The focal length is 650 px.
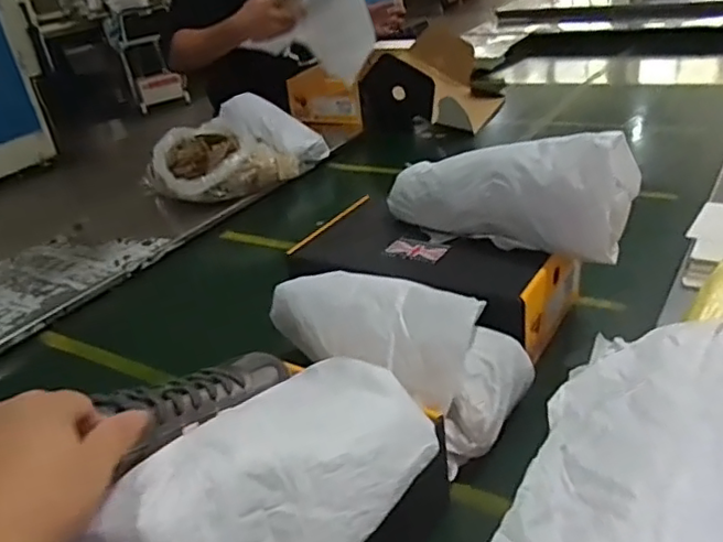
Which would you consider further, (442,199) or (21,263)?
(21,263)

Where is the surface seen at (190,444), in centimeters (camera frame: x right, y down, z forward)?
(-9.7, 9.8, 36.6)

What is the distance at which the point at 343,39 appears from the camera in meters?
1.541

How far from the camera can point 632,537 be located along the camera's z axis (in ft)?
1.310

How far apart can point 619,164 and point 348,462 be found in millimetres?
467

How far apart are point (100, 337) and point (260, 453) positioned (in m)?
0.720

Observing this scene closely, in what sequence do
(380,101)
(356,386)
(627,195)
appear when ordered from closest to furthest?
(356,386)
(627,195)
(380,101)

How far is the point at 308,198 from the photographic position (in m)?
1.451

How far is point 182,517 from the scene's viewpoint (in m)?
0.327

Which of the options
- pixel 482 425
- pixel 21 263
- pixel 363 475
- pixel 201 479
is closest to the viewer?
pixel 201 479

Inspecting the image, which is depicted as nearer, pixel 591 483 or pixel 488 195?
pixel 591 483

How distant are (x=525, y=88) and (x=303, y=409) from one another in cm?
179.6

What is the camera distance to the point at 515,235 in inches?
29.49

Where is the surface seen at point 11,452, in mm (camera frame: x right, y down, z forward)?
(-153, 79, 283)

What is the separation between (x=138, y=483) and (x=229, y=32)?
4.576 feet

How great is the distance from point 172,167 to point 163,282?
0.979 ft

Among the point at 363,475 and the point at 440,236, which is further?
the point at 440,236

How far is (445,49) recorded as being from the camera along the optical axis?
1876 mm

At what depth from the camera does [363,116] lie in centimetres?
166.3

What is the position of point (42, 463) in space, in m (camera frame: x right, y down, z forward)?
(-0.137, 0.083, 0.279)

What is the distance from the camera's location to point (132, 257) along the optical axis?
1.097 metres

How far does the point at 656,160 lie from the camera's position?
1503 millimetres

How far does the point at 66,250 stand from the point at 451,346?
2.771ft
